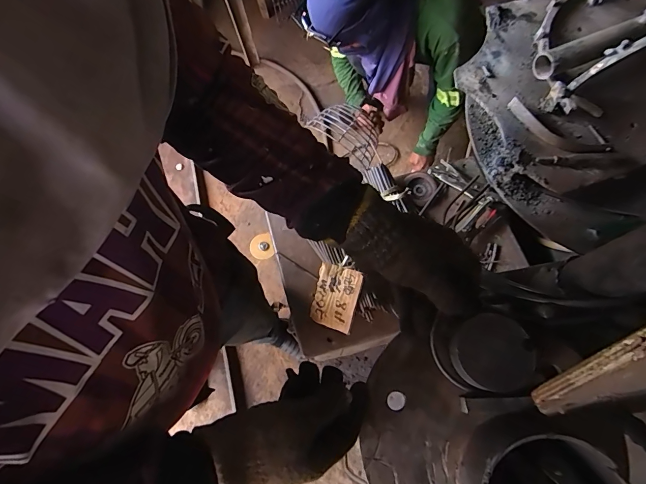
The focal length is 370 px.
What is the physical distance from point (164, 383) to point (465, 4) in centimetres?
109.8

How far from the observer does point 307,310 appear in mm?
729

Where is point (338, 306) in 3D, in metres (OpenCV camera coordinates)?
(0.029, 0.122, 0.690)

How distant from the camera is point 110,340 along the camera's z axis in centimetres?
24.0

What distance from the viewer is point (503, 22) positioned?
54.0 centimetres

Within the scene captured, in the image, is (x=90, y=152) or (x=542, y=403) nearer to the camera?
(x=90, y=152)

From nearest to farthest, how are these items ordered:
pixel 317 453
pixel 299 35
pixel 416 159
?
pixel 317 453
pixel 416 159
pixel 299 35

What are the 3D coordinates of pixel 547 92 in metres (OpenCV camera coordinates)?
(0.309, -0.206, 0.504)

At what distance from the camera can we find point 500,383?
13.23 inches

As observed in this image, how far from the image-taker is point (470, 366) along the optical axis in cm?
34.3

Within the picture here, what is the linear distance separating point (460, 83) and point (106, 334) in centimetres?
51.7

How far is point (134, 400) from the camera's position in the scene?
0.263 metres

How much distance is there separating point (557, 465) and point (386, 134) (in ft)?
4.309

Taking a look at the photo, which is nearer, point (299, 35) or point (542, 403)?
point (542, 403)

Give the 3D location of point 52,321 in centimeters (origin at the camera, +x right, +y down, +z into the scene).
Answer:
(-14.9, 4.4, 20.2)

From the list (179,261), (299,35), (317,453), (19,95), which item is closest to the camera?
(19,95)

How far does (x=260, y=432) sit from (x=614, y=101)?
1.941ft

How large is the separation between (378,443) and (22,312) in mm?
321

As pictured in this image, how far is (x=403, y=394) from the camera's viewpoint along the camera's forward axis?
0.365m

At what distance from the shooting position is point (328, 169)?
0.322 m

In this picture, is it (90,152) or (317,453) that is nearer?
(90,152)

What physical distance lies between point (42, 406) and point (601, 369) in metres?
0.373

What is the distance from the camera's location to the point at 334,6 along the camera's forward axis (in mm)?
793
